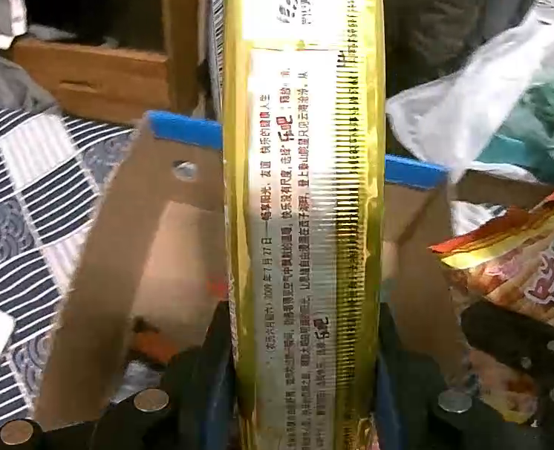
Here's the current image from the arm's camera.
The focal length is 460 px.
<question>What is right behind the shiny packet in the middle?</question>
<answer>An open cardboard box with blue edging.</answer>
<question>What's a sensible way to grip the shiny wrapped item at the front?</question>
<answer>Gently, by its sides, without crushing it.</answer>
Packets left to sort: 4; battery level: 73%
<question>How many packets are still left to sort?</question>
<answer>There are 4 packets left to sort.</answer>
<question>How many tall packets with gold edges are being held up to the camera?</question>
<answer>There is one tall packet with gold edges.</answer>
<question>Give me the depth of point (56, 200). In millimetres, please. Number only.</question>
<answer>395</answer>
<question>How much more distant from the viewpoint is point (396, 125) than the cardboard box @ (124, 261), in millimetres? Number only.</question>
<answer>227</answer>
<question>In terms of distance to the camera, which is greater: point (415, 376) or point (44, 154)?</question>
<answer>point (44, 154)</answer>
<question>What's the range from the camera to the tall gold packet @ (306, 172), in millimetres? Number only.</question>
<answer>86</answer>
